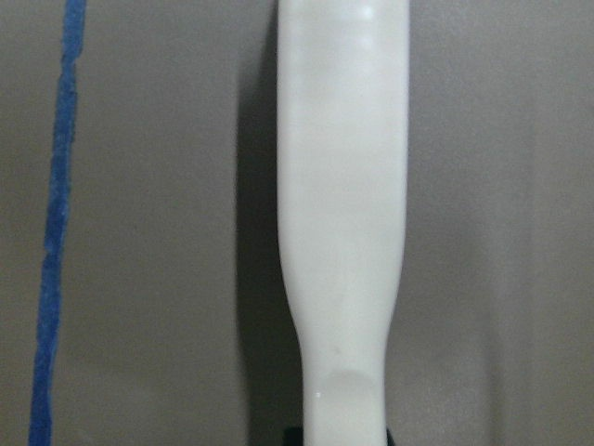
### Along the viewing direction, how far away is the point at (110, 85)?
~19.2 centimetres

### Does the camera see the point at (148, 298) from a shorter distance than the point at (342, 38)?
no

### What's the distance between the point at (148, 298) and the point at (577, 229)?
~19.2 centimetres

### Range to the point at (45, 242)?
~18.9 centimetres

### How far off is the point at (242, 55) from whoever took this picture?
~19.2 centimetres

### how far between the point at (342, 38) and the point at (242, 55)
~8.3 centimetres

### From where this photo was taken, how far away is the point at (577, 229)?
~18.9 centimetres

